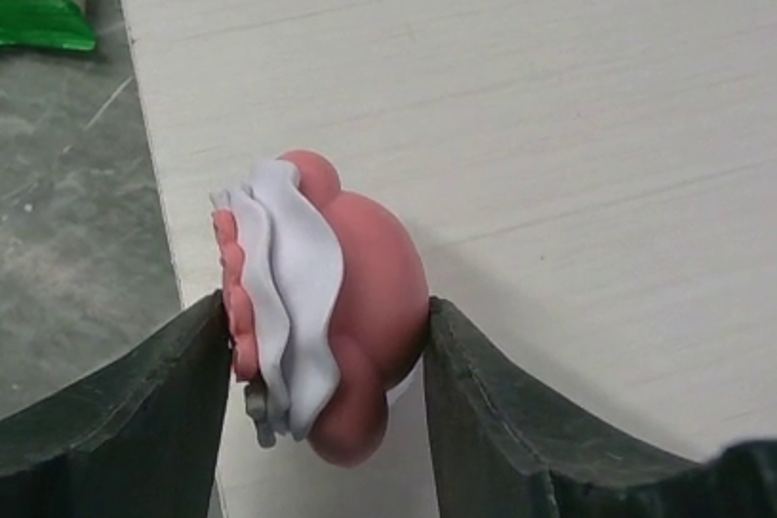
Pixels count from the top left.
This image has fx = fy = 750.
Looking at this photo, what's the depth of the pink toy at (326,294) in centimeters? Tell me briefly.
Along the camera's viewing axis, the pink toy at (326,294) is 12.7 centimetres out.
